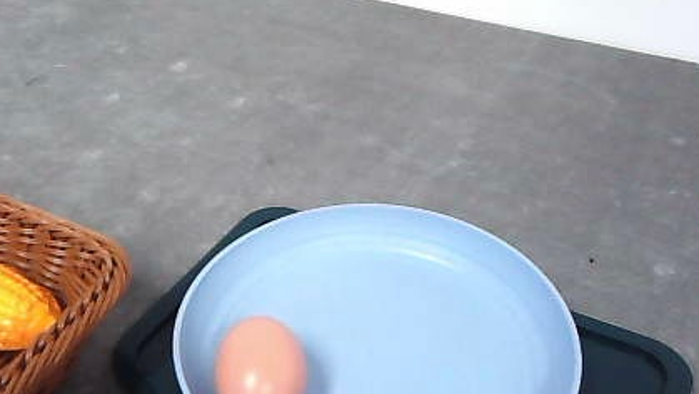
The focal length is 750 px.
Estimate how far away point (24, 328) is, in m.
0.365
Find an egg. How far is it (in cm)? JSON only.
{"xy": [262, 368], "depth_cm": 34.1}
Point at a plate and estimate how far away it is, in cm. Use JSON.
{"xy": [439, 339], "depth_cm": 39.8}
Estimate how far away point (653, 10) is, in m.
0.646
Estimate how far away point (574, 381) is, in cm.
34.9
